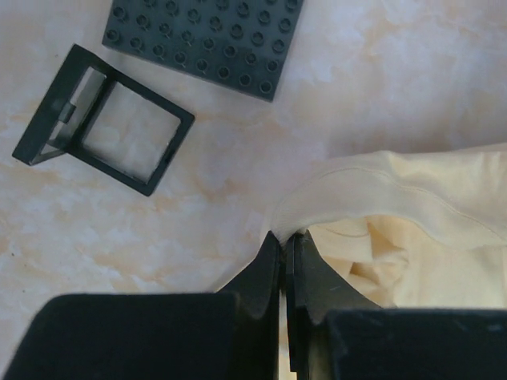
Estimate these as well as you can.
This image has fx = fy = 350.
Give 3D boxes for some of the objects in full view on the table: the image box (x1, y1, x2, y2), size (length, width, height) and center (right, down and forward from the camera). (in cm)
black plastic frame: [13, 45, 195, 196], [7.4, 6.9, 7.9], [-8.6, -3.6, 23.2] cm

